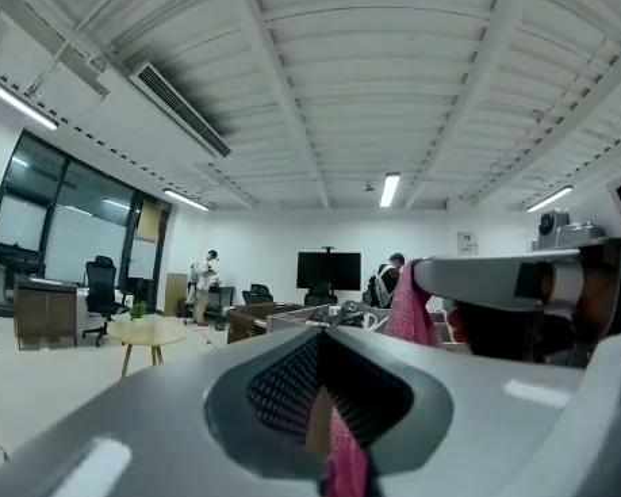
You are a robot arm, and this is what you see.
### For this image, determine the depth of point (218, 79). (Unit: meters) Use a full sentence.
The distance from the camera to point (218, 79) is 1.446 m.

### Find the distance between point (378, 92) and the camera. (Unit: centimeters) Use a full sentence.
Measured from the camera, point (378, 92) is 164.2 cm away.

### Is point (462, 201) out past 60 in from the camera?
Yes

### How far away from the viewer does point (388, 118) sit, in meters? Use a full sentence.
In this image, the depth of point (388, 118) is roughly 1.962 m.

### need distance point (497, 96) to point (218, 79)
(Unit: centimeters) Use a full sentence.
The estimated distance from point (218, 79) to point (497, 96) is 296.1 cm.

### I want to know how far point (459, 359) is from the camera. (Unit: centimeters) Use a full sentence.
The range from the camera to point (459, 359) is 6.6 cm.

